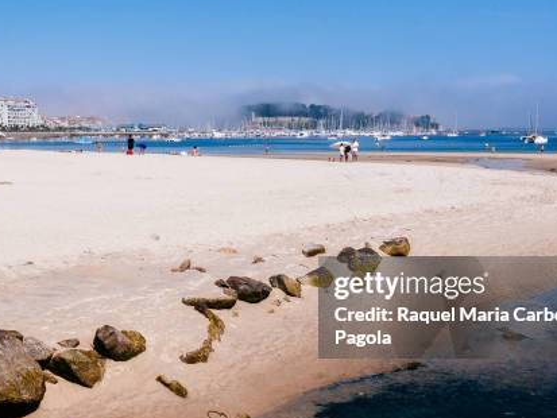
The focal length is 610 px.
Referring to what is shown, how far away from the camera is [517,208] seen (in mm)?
24416

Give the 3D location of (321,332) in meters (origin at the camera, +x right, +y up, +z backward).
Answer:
(0.75, -2.16, -10.66)

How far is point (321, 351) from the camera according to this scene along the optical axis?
1001 centimetres

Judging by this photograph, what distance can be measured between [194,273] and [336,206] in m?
10.7

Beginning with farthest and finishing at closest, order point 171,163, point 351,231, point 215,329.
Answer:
1. point 171,163
2. point 351,231
3. point 215,329

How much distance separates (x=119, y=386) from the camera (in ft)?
26.0

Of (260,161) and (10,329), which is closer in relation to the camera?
(10,329)

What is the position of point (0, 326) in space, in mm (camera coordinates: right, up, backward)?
(-3979, -1691, -8488)

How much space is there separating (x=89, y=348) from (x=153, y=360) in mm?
903

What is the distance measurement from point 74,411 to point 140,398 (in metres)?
0.86

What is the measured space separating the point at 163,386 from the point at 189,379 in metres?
0.43

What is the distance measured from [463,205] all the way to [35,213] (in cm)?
1576

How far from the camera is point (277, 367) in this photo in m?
9.19

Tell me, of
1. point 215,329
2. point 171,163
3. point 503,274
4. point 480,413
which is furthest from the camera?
point 171,163

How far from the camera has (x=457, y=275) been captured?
14.6 meters

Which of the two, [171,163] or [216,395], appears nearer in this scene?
[216,395]

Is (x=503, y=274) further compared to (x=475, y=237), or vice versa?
(x=475, y=237)

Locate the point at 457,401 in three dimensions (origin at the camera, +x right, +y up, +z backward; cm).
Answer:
(245, -264, -847)

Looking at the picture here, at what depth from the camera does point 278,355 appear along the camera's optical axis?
957 centimetres

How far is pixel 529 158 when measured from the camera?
6746cm

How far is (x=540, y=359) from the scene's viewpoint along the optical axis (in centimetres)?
1011

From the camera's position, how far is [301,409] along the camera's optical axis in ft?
26.5

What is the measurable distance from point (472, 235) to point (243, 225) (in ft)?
22.5
